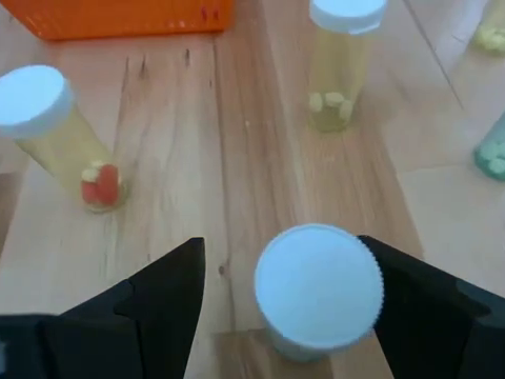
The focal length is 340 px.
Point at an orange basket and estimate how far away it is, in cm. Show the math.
Position in the image: (56, 19)
Opposite edges: (18, 20), (230, 20)
Size in pixels = 230 - 18 = 212 px
Actual size: about 12.6 cm
Distance from the camera = focal length * actual size / size in pixels = 340 * 12.6 / 212 = 20.2 cm
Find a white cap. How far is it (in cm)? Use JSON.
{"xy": [25, 104], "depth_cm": 10.3}
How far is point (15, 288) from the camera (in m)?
0.137
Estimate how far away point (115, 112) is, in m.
0.183
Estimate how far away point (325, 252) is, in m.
0.072
